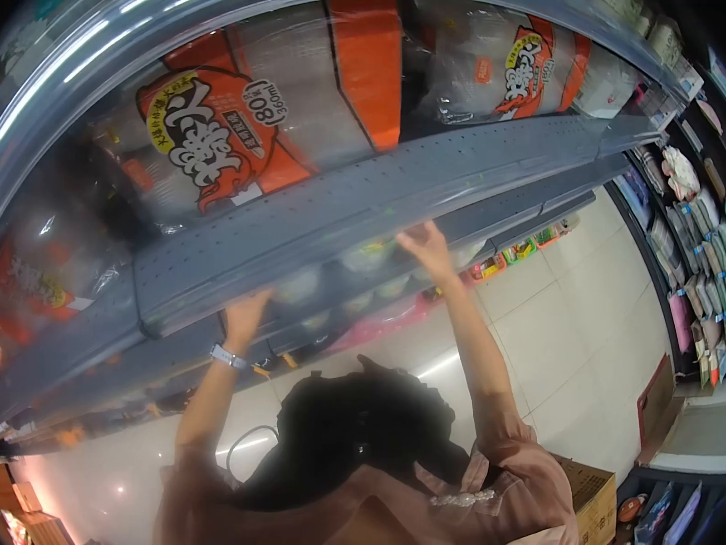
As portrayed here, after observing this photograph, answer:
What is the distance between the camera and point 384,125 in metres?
0.282

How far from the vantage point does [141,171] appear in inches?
7.93

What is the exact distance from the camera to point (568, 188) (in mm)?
774

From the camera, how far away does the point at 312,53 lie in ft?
0.629

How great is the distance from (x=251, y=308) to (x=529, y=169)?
19.51 inches

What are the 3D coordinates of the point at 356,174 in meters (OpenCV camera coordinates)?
(-0.007, -0.124, 0.341)

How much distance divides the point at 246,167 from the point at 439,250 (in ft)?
1.089

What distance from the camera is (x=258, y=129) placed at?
227 mm

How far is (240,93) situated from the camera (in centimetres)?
18.9

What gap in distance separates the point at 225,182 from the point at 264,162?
0.047 m

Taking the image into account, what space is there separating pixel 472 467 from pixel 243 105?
38.9cm

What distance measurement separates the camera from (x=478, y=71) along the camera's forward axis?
271 millimetres

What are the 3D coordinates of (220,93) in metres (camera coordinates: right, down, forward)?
(-0.119, -0.155, 0.180)

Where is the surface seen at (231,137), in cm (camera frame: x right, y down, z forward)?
(-12.3, -13.0, 22.2)

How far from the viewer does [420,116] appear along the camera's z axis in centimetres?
36.6

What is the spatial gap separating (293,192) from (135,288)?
25.2cm

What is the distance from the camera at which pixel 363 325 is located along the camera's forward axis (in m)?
1.149
